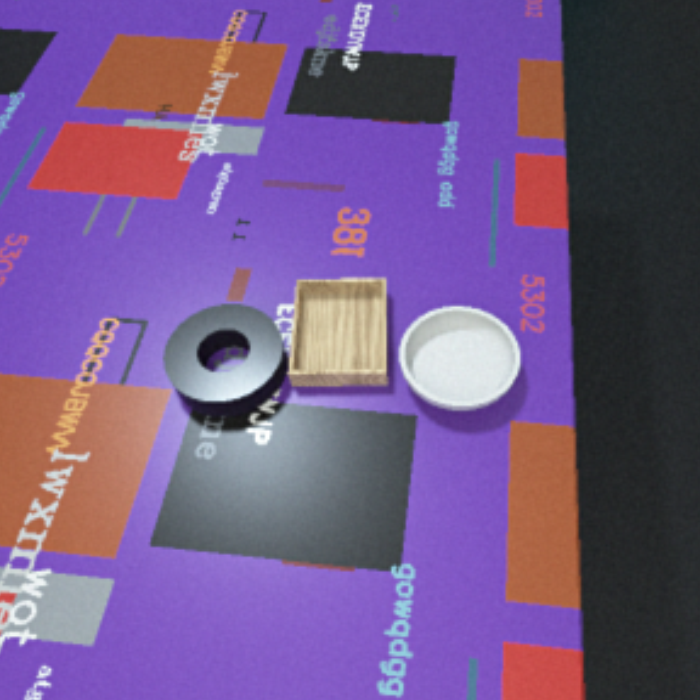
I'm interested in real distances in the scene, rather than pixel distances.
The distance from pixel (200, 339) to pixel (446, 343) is 6.0 inches.
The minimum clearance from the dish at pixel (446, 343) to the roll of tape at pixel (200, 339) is 2.8 inches.
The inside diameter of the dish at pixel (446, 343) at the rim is 2.6 inches.
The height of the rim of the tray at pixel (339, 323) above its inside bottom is 0.5 inches.
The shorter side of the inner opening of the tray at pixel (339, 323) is 2.1 inches.
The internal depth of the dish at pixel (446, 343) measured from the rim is 0.5 inches.
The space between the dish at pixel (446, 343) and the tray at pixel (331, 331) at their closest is 0.3 inches.
